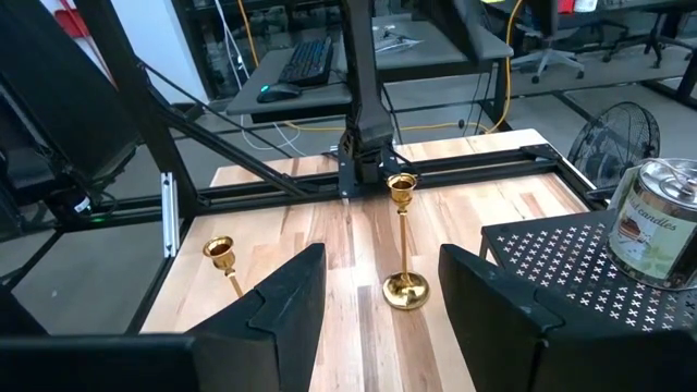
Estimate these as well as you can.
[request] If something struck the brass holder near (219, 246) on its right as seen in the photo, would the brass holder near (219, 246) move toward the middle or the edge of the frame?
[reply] the edge
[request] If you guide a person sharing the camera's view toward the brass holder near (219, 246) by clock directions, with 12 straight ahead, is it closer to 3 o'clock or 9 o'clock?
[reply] 9 o'clock
